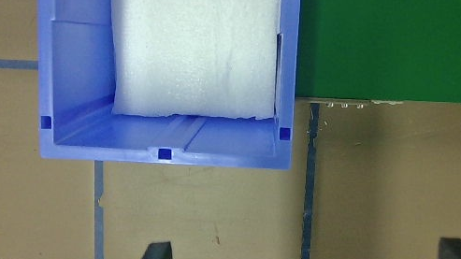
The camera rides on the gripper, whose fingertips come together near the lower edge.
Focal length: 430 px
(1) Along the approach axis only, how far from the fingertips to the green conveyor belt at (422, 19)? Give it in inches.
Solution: 10
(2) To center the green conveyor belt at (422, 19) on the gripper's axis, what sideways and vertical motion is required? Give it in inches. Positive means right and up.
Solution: (+5, +4)
